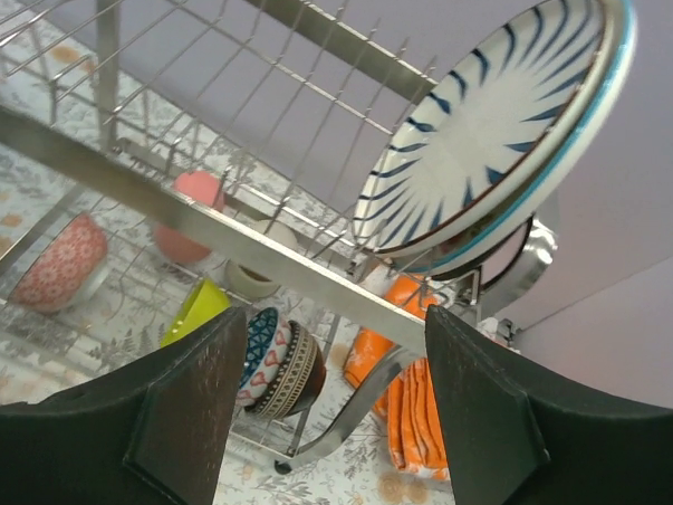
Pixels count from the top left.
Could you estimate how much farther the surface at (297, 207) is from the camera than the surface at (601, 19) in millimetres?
519 millimeters, approximately.
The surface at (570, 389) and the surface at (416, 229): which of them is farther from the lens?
The surface at (416, 229) is the more distant one.
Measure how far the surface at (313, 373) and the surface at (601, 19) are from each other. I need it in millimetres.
My estimate is 379 millimeters.
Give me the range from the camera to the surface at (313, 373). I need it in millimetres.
I'd say 461 millimeters.
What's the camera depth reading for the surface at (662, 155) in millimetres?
About 524 millimeters.
